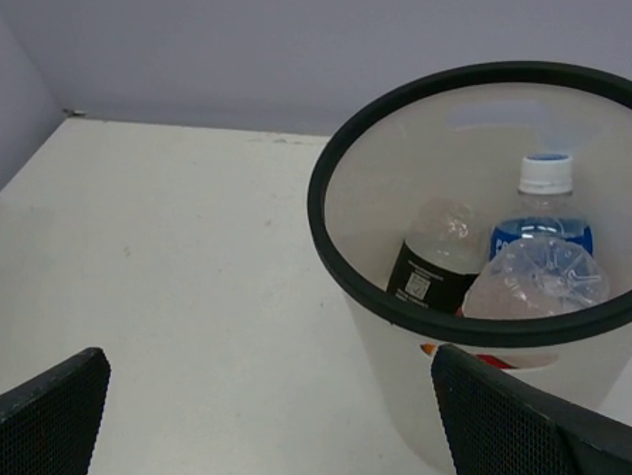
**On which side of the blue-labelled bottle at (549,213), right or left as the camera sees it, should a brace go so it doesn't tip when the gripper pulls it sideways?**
left

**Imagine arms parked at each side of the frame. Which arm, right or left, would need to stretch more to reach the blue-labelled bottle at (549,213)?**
left

